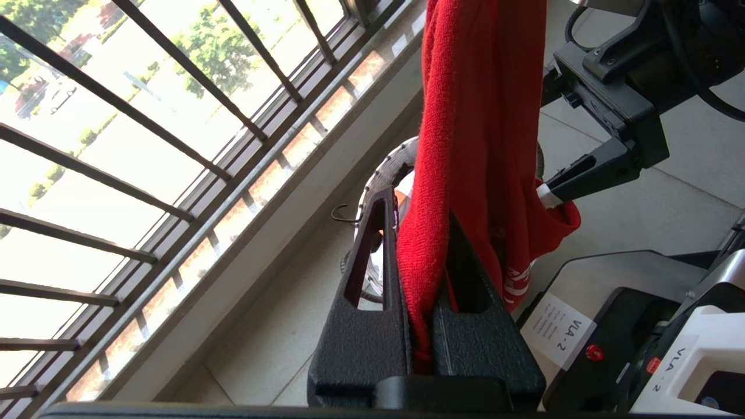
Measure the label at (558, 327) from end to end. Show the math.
Physical size ≈ 10.0 cm
Edges: (542, 352), (572, 307)
Apparent size = √((572 - 542)² + (352 - 307)²) = 54 px
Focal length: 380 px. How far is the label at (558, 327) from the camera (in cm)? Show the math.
Depth = focal length · physical size / apparent size = 380 · 10.0 / 54 = 70.4 cm
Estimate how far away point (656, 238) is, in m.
0.904
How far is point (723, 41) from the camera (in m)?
0.230
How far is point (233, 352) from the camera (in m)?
1.109
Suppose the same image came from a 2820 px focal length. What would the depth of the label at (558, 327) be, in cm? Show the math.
Depth = focal length · physical size / apparent size = 2820 · 10.0 / 54 = 522.2 cm
